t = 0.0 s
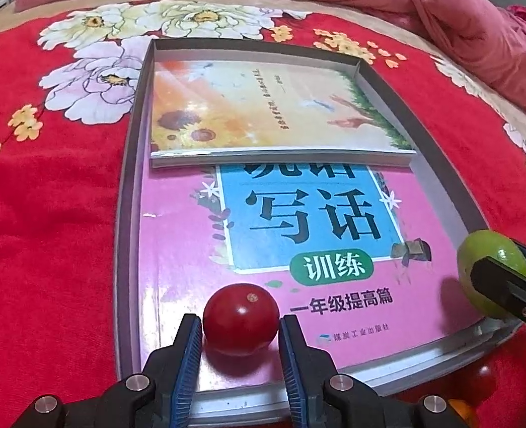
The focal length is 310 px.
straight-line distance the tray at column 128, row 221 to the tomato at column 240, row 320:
7.3 cm
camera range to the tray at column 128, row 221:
13.9 cm
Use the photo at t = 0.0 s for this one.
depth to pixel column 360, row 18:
54.6 cm
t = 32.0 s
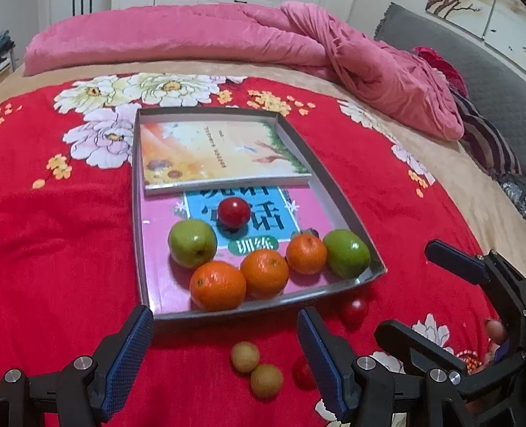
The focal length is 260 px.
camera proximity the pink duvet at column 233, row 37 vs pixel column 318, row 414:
pixel column 318, row 414
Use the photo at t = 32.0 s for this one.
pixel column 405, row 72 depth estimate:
59.4 cm
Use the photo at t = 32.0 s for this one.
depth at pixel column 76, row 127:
29.2 cm
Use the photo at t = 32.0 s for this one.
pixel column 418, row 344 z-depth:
9.5 cm
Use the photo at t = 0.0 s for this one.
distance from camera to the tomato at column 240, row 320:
10.8 cm
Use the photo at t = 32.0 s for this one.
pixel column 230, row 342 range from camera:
18.6 cm
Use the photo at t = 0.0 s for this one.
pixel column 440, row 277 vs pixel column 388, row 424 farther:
pixel column 440, row 277
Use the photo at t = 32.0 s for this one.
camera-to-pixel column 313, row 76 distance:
73.7 cm
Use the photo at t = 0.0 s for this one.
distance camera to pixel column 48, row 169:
16.4 cm
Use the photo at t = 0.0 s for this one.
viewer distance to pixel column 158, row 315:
13.3 cm
